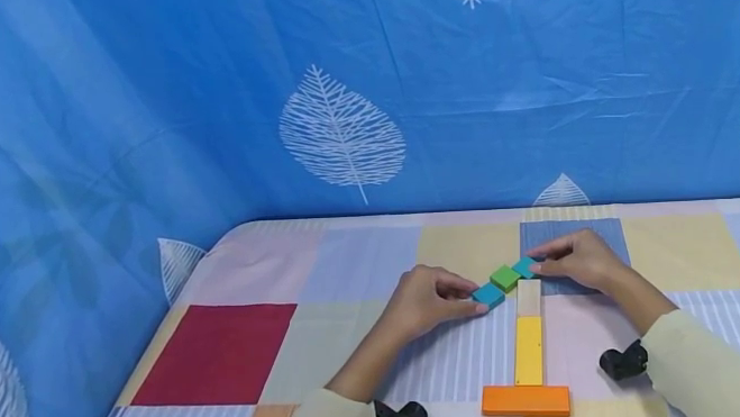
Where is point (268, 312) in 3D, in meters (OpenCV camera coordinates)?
(-0.122, 0.144, 0.740)

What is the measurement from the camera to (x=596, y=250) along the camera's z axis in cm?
58.9

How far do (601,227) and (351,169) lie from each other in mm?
368

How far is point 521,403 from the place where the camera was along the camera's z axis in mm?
545

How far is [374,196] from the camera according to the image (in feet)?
2.705

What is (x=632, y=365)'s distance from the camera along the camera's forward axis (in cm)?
49.8

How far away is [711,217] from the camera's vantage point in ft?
2.164

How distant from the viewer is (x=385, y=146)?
0.734 metres

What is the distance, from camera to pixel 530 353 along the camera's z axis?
57.4 centimetres

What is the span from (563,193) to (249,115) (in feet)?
1.484

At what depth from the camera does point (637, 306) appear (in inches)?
20.10

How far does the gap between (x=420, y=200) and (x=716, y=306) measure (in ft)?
1.436

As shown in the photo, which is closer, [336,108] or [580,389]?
[580,389]

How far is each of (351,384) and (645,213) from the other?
0.466 metres

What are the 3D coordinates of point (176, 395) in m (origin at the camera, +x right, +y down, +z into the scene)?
(-0.203, 0.225, 0.675)

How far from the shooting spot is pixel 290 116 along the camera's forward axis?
714mm

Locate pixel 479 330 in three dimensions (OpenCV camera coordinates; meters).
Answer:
(0.130, 0.162, 0.632)

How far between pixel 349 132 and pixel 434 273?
23.9 centimetres

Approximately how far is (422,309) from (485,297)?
0.098 m
